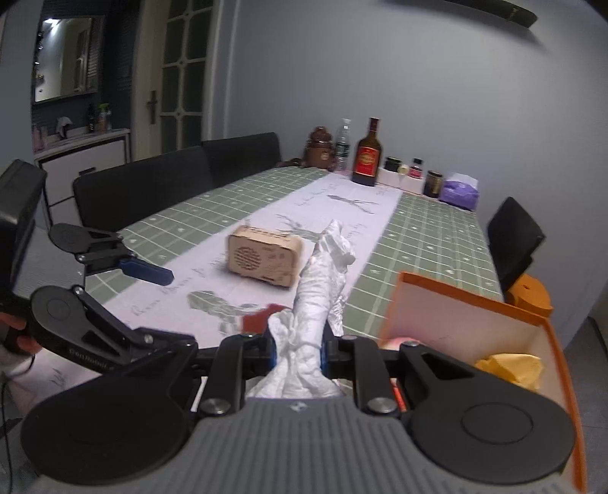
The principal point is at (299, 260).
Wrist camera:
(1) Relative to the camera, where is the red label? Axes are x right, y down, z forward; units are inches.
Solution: (9.5, -13.1, 38.6)
